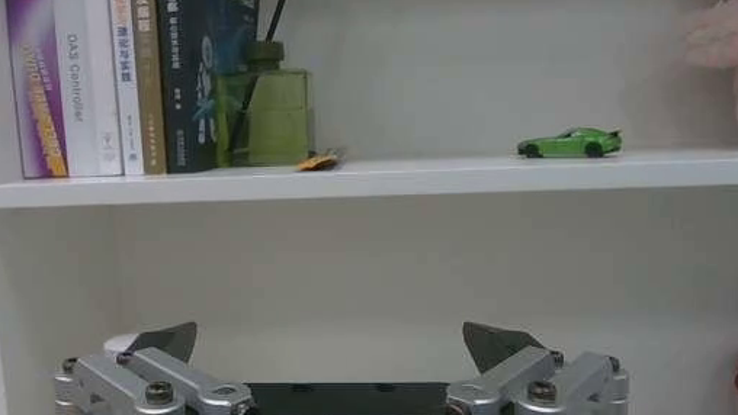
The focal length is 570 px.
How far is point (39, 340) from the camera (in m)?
0.524
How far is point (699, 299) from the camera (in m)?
0.642
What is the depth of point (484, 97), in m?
0.635
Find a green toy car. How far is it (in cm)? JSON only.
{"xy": [578, 142], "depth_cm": 46.8}
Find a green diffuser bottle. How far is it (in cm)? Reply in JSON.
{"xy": [262, 103], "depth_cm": 53.3}
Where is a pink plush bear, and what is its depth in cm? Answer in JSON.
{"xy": [724, 34], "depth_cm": 50.8}
